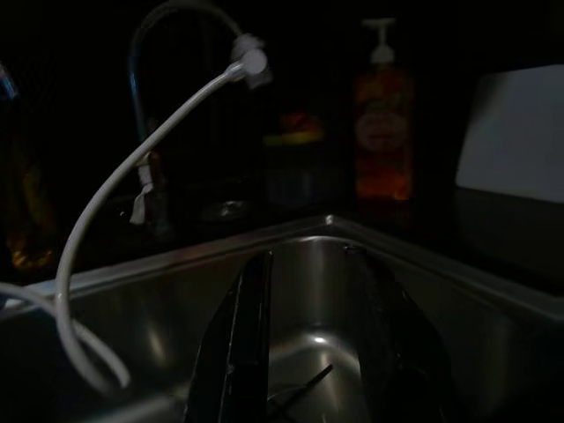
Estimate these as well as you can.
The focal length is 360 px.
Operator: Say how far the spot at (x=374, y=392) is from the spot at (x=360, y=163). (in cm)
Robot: 54.9 centimeters.
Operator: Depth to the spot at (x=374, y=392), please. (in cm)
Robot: 7.1 centimeters.
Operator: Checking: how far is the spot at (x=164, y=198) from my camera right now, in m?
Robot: 0.505 meters.
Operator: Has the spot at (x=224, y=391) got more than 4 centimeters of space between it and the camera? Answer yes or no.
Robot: Yes.
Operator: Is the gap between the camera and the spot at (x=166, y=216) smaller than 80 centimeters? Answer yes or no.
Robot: Yes.
